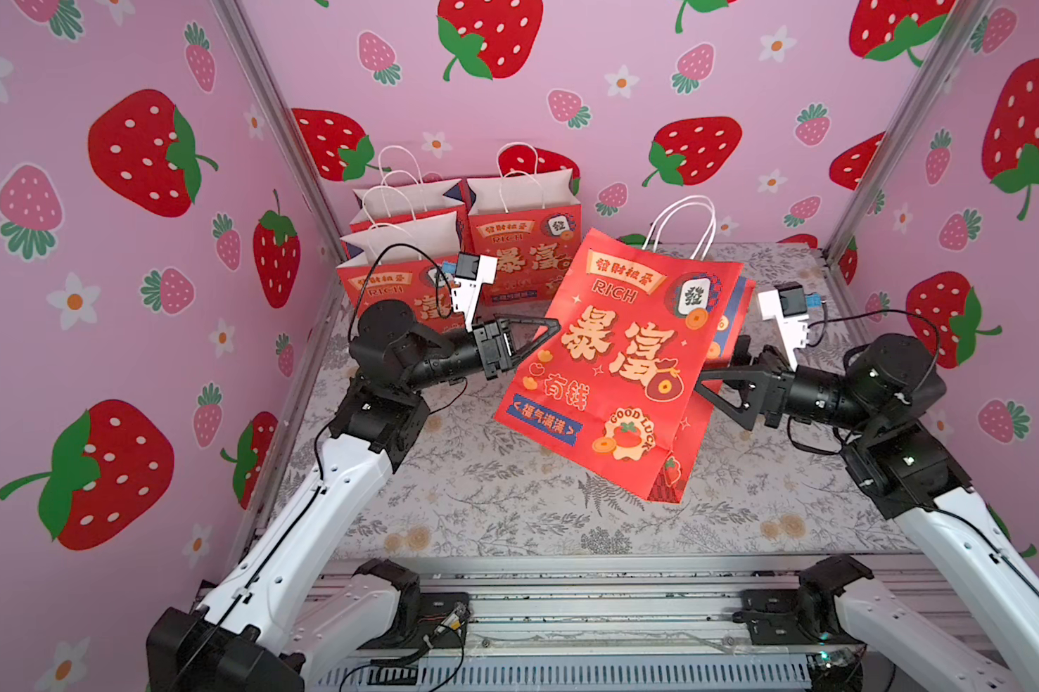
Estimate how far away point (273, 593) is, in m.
0.414
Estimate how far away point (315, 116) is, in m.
1.011
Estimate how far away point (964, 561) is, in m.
0.448
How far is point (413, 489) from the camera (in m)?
0.883
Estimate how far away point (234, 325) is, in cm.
86.2
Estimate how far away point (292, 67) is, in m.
0.924
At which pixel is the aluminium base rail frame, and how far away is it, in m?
(628, 624), 0.765 m
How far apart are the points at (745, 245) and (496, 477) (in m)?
0.809
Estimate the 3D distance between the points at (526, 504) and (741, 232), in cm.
80.5
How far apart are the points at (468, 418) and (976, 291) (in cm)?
89.8
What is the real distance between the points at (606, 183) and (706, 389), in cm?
69.9
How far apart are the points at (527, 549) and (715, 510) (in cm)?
31.8
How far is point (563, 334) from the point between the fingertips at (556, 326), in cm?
1.3
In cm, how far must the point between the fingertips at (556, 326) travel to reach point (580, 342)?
3.9
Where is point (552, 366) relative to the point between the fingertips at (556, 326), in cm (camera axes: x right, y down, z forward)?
-0.4, 4.6, -1.7
